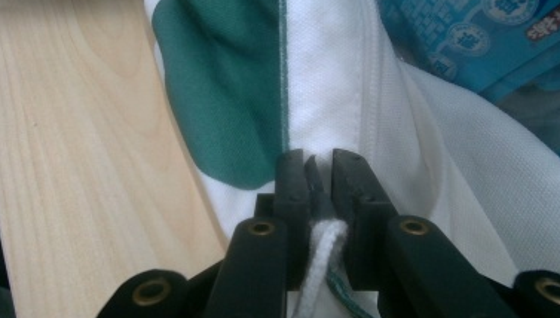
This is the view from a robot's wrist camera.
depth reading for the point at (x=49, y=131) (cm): 13
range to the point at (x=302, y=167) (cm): 9
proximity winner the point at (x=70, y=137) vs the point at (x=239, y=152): point at (x=239, y=152)
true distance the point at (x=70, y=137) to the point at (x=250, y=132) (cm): 8
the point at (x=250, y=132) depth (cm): 11
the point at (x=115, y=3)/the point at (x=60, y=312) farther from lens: point at (x=115, y=3)
